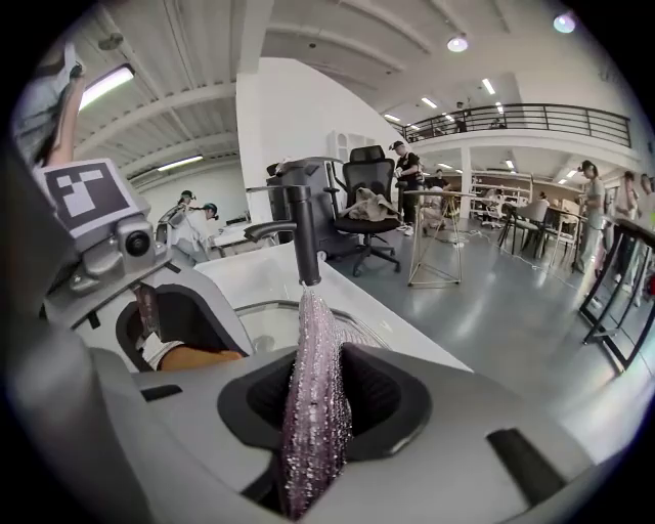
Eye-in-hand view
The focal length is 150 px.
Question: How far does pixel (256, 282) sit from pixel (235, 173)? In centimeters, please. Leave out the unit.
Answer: 448.3

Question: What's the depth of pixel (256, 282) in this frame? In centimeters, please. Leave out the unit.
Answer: 32.6

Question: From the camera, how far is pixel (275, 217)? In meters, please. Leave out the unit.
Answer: 1.820

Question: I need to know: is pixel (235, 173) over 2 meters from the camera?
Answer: yes

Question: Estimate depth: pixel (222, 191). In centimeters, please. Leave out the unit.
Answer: 324.3

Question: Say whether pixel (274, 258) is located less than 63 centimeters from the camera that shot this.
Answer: yes

